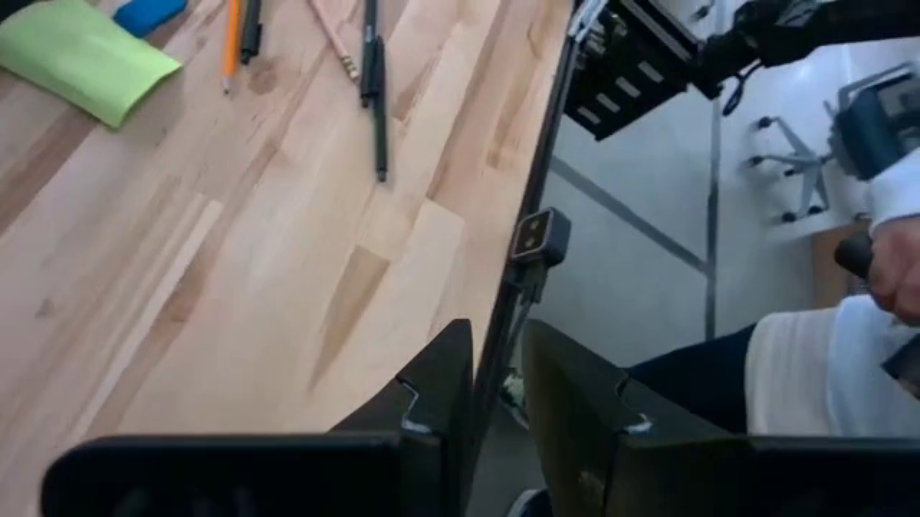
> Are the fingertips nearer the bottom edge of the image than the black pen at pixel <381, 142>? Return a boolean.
True
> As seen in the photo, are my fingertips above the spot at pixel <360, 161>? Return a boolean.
False
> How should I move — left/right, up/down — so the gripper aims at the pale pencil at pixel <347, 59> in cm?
Left by 11.3 centimetres / up by 8.4 centimetres
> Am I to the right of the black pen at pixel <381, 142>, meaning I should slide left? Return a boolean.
True
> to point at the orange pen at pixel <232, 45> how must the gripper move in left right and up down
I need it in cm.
Left by 18.8 centimetres / up by 9.1 centimetres
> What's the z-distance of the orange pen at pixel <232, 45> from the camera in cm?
35.4 centimetres
